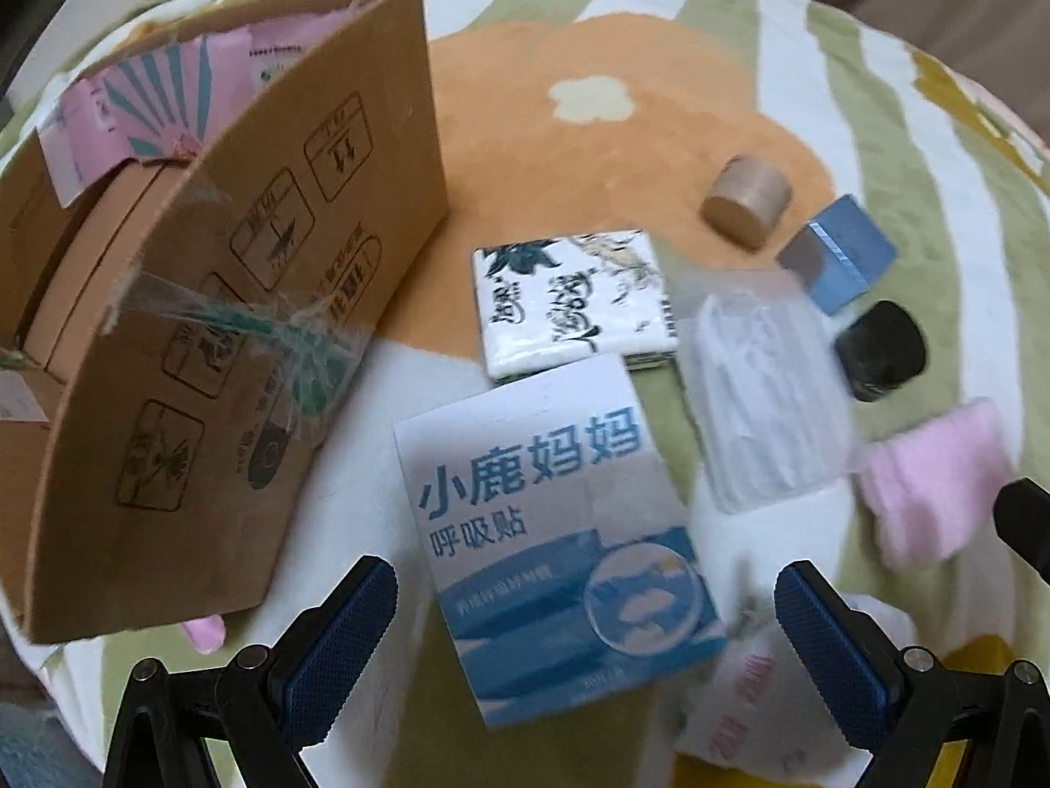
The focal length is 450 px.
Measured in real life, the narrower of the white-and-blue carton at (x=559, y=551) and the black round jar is the black round jar.
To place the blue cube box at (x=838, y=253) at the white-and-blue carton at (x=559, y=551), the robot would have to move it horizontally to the left in the image.
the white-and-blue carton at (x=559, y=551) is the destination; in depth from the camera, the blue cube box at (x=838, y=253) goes closer
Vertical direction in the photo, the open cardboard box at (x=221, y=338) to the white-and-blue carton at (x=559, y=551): down.
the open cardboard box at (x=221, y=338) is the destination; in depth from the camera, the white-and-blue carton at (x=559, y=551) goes closer
